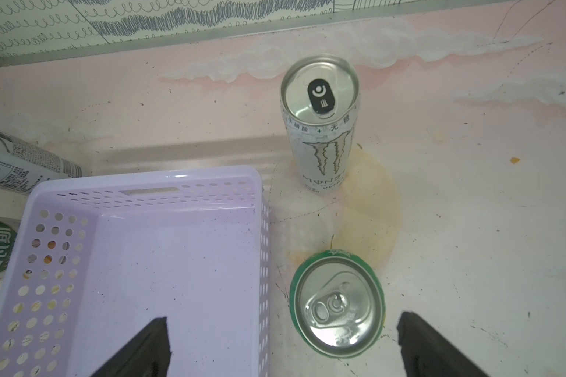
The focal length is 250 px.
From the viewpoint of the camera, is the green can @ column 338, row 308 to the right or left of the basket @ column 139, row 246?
right
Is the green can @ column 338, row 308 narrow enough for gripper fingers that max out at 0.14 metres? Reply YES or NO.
YES
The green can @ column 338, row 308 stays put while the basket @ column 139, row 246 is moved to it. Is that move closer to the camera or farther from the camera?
closer
